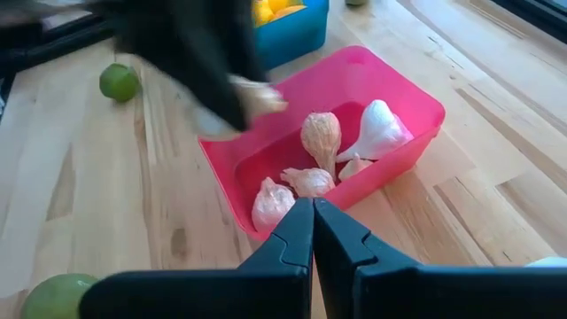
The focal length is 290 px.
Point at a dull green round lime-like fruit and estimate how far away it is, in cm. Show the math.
Location: (119, 82)
Edge pixels: (112, 98), (126, 66)
Apparent size = √((126 − 112)² + (98 − 66)²) = 35 px
Physical size ≈ 4.8 cm
Distance from the camera = focal length × physical size ÷ apparent size = 290 × 4.8 ÷ 35 = 39.8 cm
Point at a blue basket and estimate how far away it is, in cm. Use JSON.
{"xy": [292, 35], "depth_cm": 36.1}
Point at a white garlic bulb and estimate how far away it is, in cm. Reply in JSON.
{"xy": [310, 181], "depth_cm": 24.5}
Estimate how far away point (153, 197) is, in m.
0.31
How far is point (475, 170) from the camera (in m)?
0.26
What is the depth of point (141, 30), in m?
0.13
